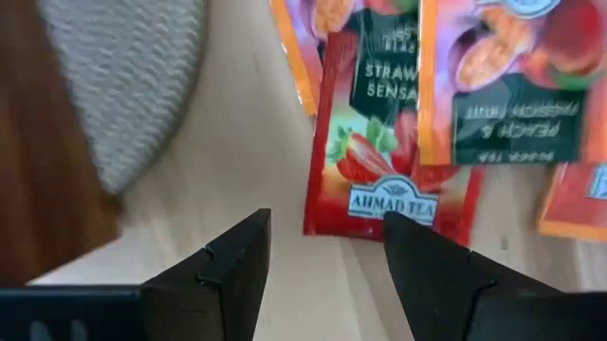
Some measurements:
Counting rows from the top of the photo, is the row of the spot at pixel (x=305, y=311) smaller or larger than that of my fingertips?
Larger
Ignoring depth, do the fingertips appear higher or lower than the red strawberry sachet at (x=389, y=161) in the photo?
Lower
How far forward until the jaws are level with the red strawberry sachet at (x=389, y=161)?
About 11 millimetres
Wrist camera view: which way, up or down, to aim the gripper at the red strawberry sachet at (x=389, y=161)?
Up
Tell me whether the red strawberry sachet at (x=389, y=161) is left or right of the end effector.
Right
